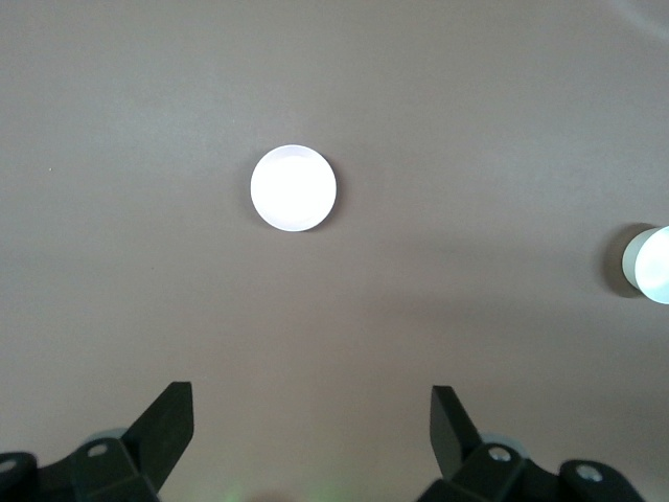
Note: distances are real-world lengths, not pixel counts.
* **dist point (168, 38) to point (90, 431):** 64 cm
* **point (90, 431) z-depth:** 68 cm
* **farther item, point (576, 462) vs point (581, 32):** Point (581, 32)
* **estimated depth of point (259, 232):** 62 cm
